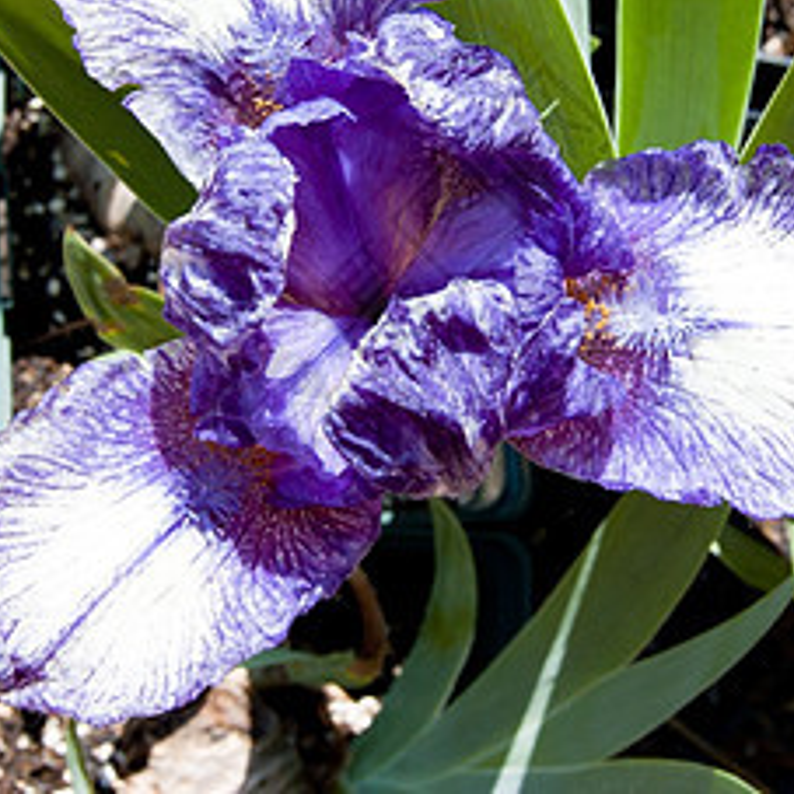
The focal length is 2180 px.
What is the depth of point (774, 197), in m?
0.263
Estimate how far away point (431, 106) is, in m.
0.249
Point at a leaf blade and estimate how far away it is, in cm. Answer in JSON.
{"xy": [54, 64], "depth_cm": 29.9}
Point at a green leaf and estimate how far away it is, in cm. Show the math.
Pixel: (571, 634)
Opposite edges: (400, 778), (718, 508)
Apparent size = sqrt((718 - 400)^2 + (778 - 508)^2) = 417 px
True size: about 6.2 cm
Distance from the camera = focal length * true size / apparent size = 2180 * 6.2 / 417 = 32.4 cm
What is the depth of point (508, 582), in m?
0.413
